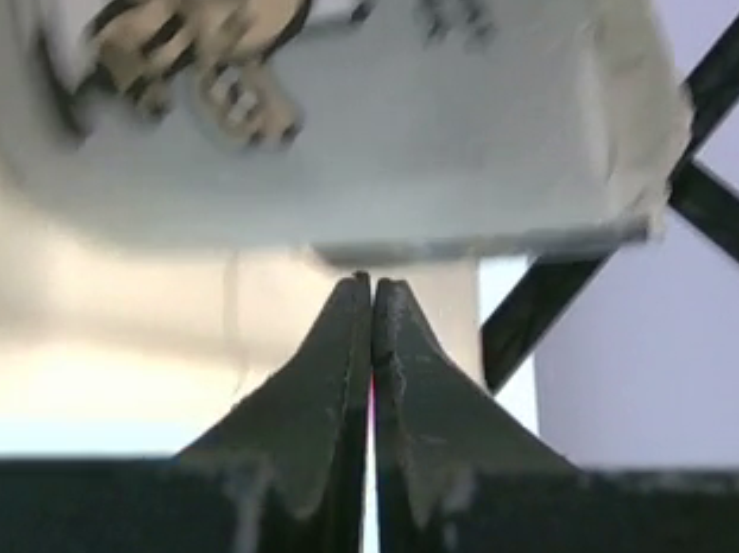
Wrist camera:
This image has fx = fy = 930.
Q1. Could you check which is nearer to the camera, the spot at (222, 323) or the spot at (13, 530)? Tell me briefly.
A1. Going with the spot at (13, 530).

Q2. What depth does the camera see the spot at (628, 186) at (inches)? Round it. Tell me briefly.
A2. Close to 6 in.

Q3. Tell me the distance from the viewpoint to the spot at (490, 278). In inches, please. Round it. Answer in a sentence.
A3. It's roughly 18 in from the lens.

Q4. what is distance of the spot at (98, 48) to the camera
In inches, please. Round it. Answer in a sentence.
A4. I'd estimate 6 in.

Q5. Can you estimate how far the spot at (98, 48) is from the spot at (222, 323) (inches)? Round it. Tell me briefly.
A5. Somewhere around 4 in.

